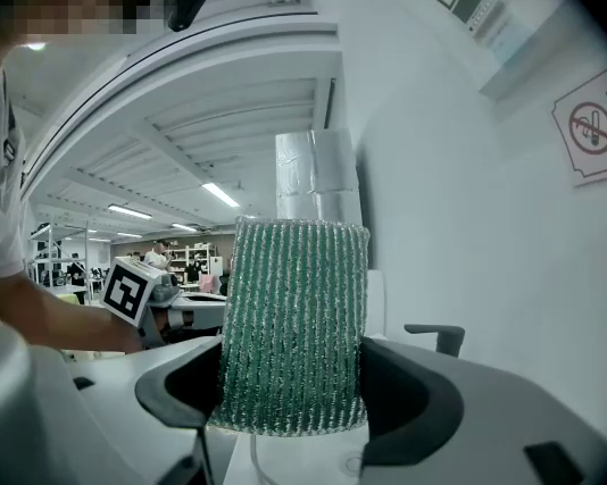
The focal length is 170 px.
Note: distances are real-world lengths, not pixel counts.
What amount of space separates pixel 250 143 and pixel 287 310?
2.44 meters

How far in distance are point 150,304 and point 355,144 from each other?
3.552 feet

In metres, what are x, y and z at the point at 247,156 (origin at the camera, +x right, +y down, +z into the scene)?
(-0.793, -1.258, 2.274)

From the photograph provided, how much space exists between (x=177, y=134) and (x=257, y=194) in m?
2.03

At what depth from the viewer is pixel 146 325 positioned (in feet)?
0.46

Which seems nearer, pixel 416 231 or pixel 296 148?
pixel 416 231

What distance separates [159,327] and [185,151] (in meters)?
2.61

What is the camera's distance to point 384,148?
1.932 ft

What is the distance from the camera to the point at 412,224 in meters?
0.47

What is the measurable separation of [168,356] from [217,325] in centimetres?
15.4

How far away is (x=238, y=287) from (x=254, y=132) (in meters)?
2.29

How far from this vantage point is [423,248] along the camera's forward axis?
1.378 ft

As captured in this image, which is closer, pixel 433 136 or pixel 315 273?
pixel 315 273

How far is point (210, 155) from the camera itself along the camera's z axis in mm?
2086

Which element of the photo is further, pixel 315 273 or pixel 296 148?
pixel 296 148

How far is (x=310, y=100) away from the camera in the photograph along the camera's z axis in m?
1.49

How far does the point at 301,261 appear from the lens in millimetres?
103

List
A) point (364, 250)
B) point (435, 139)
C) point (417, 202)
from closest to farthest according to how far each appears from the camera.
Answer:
point (364, 250) < point (435, 139) < point (417, 202)

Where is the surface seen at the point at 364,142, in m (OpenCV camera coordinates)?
(0.302, -0.493, 0.771)

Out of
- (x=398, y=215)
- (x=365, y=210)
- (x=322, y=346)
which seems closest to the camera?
(x=322, y=346)

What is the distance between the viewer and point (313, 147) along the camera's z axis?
2.472 feet

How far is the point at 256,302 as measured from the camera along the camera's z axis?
9.3 centimetres

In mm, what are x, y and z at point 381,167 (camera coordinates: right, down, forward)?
(311, -300, 636)
